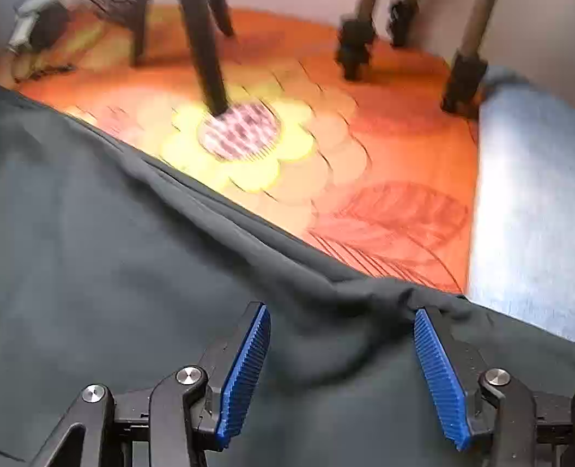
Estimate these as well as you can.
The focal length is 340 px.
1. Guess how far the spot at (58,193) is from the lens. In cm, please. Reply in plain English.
As far as I can tell, the spot at (58,193) is 18.1 cm from the camera.
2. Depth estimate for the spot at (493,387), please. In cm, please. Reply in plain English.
The distance between the camera and the spot at (493,387) comes out to 6.4 cm.
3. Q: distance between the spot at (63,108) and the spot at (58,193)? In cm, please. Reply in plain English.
The distance from the spot at (63,108) to the spot at (58,193) is 11.4 cm.
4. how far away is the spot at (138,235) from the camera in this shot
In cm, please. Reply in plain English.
From the lens, the spot at (138,235) is about 16.6 cm away.
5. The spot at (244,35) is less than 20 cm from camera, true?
No
